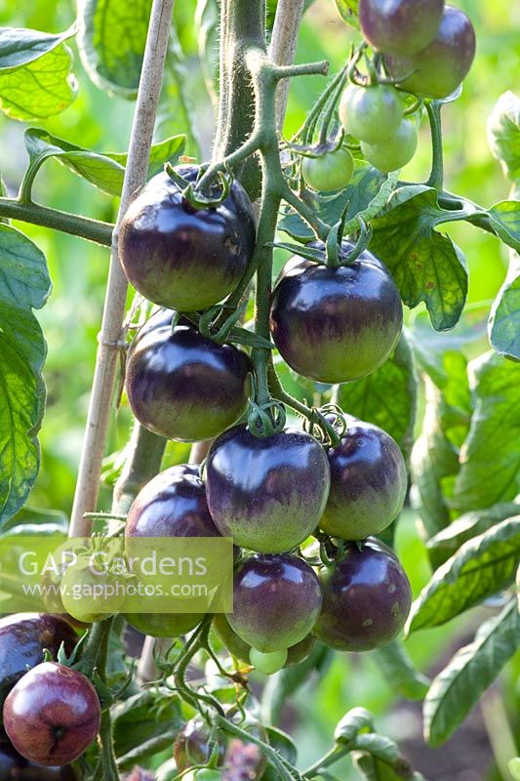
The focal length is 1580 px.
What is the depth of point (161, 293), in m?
0.555
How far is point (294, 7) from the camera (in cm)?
66.0
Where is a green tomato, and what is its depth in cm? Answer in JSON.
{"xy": [371, 111], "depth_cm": 52.9}
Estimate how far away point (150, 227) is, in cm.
55.0
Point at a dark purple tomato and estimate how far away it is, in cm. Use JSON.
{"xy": [185, 244], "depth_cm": 54.6}
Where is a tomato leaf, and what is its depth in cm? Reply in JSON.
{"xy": [96, 161], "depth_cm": 68.4}
